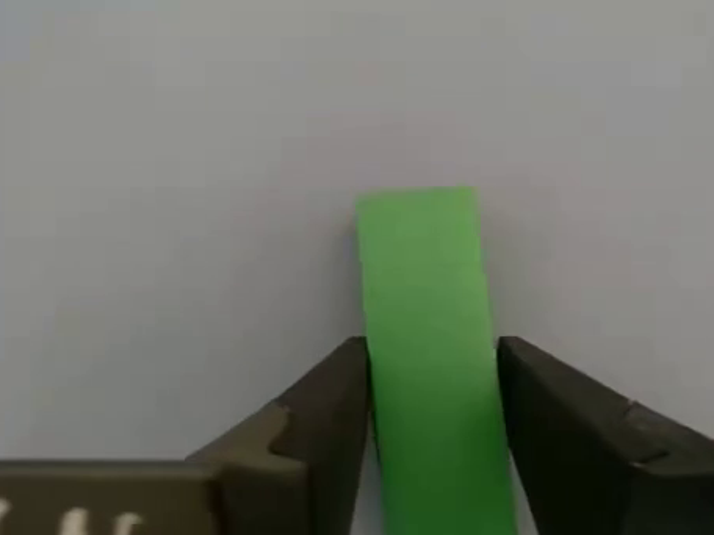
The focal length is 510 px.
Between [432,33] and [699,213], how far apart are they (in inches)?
3.07

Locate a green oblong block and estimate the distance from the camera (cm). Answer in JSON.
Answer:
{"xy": [418, 268], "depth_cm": 9.9}

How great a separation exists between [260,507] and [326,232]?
3.20 inches

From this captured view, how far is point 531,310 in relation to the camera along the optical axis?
0.11 meters

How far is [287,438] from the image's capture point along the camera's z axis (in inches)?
2.48

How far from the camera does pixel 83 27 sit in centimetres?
13.2

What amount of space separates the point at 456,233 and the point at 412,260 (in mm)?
10

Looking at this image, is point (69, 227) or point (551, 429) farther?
point (69, 227)

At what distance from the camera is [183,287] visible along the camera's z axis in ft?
0.39

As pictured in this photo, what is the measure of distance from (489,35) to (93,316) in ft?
0.38

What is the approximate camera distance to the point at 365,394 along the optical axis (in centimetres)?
9.3

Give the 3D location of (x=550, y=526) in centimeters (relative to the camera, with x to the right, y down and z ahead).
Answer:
(3.1, 4.1, 7.8)

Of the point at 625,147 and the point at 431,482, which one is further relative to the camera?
the point at 625,147

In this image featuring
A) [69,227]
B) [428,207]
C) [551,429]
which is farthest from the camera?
[69,227]

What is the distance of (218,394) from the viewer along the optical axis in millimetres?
112

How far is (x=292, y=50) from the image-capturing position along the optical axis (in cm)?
12.8

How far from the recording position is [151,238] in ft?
0.39

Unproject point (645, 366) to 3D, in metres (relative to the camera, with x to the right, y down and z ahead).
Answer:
(0.064, 0.022, 0.109)
